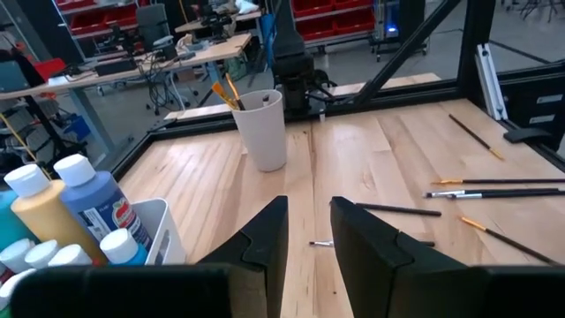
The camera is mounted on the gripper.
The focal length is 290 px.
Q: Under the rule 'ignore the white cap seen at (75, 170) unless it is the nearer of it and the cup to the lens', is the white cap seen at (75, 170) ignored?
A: no
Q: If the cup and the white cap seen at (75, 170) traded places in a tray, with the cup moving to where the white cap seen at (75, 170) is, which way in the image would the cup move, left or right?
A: left
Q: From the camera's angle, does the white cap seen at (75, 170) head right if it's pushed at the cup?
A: yes
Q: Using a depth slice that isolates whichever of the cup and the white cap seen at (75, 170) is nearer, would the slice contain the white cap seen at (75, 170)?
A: yes
